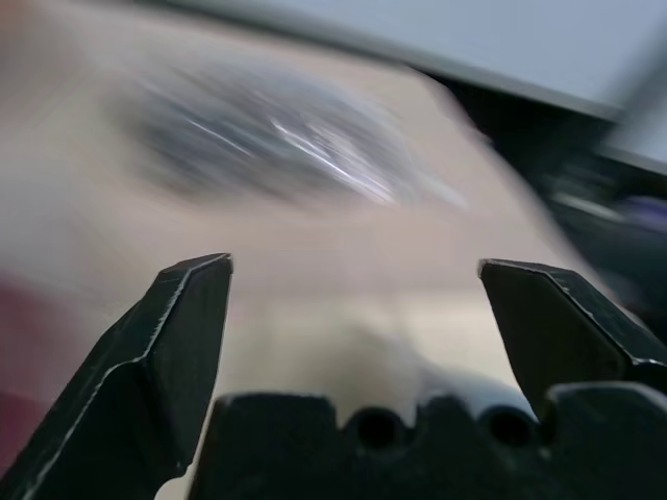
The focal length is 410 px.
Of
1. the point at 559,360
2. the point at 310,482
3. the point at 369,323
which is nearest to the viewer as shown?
the point at 310,482

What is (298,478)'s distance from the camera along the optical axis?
0.043m

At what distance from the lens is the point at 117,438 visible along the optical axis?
0.057 meters

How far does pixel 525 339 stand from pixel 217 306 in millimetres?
66

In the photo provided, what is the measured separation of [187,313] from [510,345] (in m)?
0.069

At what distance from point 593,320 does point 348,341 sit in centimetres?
14.9

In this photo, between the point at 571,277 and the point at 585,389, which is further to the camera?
the point at 571,277

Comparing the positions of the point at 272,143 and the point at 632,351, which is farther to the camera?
the point at 272,143

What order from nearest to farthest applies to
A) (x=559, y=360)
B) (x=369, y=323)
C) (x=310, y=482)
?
(x=310, y=482), (x=559, y=360), (x=369, y=323)

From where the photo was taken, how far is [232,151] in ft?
0.801

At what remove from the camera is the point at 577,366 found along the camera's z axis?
0.068 m

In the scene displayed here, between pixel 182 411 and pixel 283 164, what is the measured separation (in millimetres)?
207

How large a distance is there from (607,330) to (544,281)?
0.016 metres

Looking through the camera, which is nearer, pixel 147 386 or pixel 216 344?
pixel 147 386

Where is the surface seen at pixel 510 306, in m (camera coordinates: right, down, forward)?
(0.040, 0.013, 0.091)

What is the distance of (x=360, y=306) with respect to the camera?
0.227 meters

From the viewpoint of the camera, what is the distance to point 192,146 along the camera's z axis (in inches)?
9.30

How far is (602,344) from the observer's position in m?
0.063

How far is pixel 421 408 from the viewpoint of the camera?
5.4 centimetres

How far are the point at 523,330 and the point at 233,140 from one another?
8.07 inches

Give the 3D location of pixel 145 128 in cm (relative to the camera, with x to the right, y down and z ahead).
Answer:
(-11.0, -7.2, 24.3)

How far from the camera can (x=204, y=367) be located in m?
0.079

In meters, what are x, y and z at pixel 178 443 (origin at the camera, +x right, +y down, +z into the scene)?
(-0.025, 0.032, 0.066)
